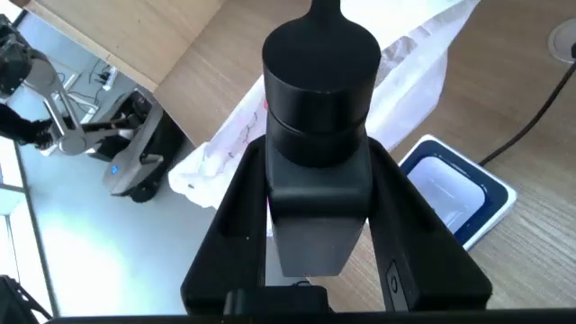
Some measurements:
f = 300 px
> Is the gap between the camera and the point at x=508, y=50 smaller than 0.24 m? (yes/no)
No
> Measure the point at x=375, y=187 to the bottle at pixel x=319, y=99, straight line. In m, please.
0.045 m
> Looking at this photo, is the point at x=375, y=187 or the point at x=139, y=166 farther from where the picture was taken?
The point at x=139, y=166
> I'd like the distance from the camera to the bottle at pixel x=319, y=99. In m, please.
0.078 m
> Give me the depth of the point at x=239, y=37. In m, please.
0.560 m
